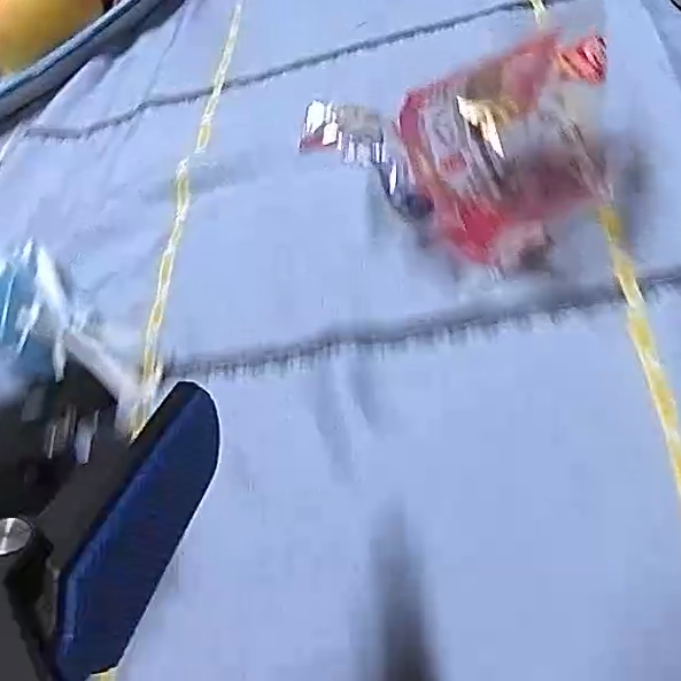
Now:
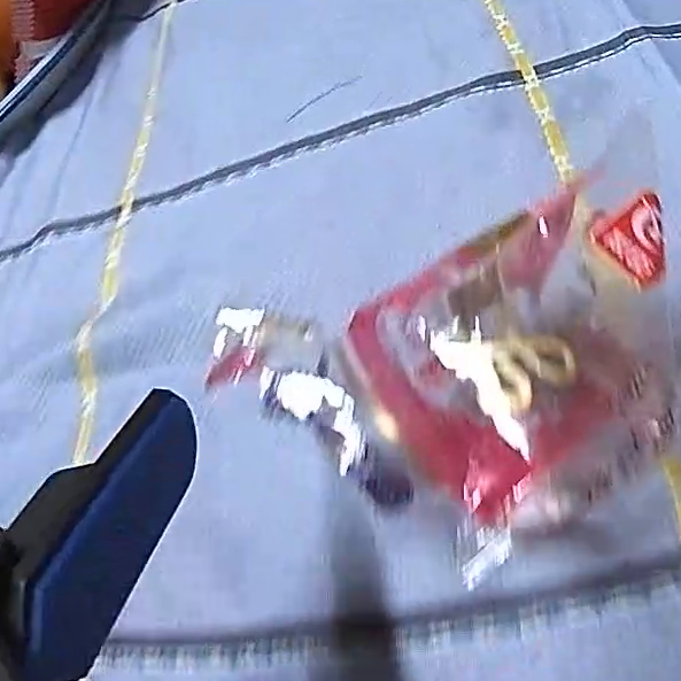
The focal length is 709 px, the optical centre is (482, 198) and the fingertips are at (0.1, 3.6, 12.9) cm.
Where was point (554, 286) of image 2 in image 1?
[539, 111]
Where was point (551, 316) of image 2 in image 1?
[536, 133]
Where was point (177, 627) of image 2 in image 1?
[240, 348]
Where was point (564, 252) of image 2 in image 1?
[545, 89]
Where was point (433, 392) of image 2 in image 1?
[450, 177]
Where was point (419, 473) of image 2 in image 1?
[434, 220]
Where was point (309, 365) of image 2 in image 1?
[373, 136]
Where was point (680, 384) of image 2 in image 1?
[621, 179]
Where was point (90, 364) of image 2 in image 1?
[185, 187]
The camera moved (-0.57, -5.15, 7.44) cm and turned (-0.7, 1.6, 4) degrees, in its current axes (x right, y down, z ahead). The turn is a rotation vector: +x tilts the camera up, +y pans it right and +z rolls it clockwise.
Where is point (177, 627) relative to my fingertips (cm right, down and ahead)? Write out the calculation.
Match in image 1: (240, 348)
Lens distortion: too large to triangulate
Depth ≈ 13.5 cm
Right of the camera ≈ -7.3 cm
Down from the camera ≈ 10.3 cm
From the fingertips = (right, down, depth) - fingertips = (-7.3, 10.3, 13.5) - (0.1, 3.6, 12.9) = (-7.4, 6.7, 0.6) cm
Between the fingers? no
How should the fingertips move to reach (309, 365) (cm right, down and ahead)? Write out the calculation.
Match in image 1: (373, 136)
Lens distortion: small
Corrected for the turn = (373, 136) rotated by (0.7, -1.6, -4) degrees = (348, 135)
Shift in y = 135 - 365 = -230 px
Pixels from centre = 135 - 198 = -63 px
Depth = (focal length * move down - pixels from centre * move ahead) / shift = (709 * (-5.15) - (-63) * 7.44) / (-230) = (-3651.35 - (-468.72)) / (-230) = -3182.63 / (-230) = 13.8 cm
Right of the camera ≈ -3.5 cm
Down from the camera ≈ 3.4 cm
From the fingertips = (right, down, depth) - fingertips = (-3.5, 3.4, 13.8) - (0.1, 3.6, 12.9) = (-3.6, -0.2, 0.9) cm
Between the fingers? maybe
